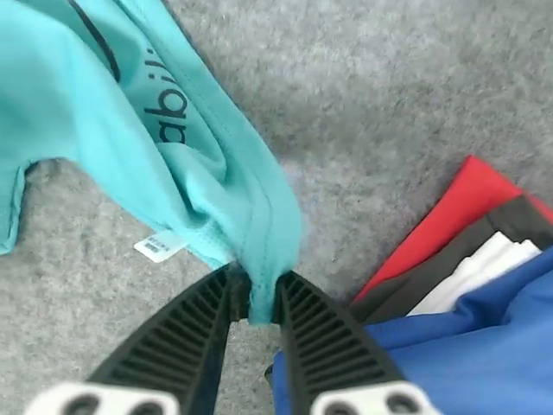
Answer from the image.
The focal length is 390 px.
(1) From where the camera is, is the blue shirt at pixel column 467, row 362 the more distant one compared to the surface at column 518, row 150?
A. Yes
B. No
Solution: B
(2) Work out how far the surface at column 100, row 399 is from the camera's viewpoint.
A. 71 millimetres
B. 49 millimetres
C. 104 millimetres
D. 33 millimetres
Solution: A
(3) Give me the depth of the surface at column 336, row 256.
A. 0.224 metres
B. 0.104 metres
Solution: A
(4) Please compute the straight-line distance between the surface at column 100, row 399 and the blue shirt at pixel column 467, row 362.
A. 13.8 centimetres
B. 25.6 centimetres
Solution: A
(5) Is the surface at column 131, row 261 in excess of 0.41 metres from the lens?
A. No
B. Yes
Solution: A
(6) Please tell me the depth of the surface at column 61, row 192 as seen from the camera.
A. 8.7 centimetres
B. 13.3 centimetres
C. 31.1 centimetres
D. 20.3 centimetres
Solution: D
